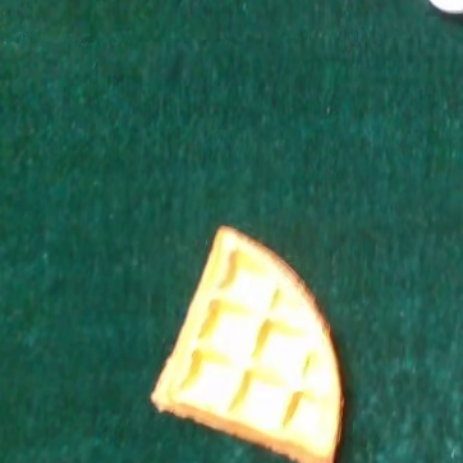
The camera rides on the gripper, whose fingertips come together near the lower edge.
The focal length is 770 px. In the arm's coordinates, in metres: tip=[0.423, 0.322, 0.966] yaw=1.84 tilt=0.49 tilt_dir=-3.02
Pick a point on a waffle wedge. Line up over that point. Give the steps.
Waffle wedge: pixel (255, 356)
Spot straight below the gripper: (192, 378)
Gap right in the image ≈ 0.026 m
Gap up in the image ≈ 0.009 m
Image right, in the arm's axes = (cos(yaw), sin(yaw)) = (cos(1.84), sin(1.84)) = (-0.266, 0.964)
Image up, in the arm's axes = (-sin(yaw), cos(yaw)) = (-0.964, -0.266)
Move = gap right × image right + gap up × image up = 0.026 × (-0.266, 0.964) + 0.009 × (-0.964, -0.266) = (-0.016, 0.023) m
Target = tip + move = (0.423, 0.322) + (-0.016, 0.023) = (0.407, 0.345) m
Length of the move = √((-0.016)² + 0.023²) = 0.028 m
Lined up to begin with (within 0.02 m)? 0.028 ≥ 0.02, so no
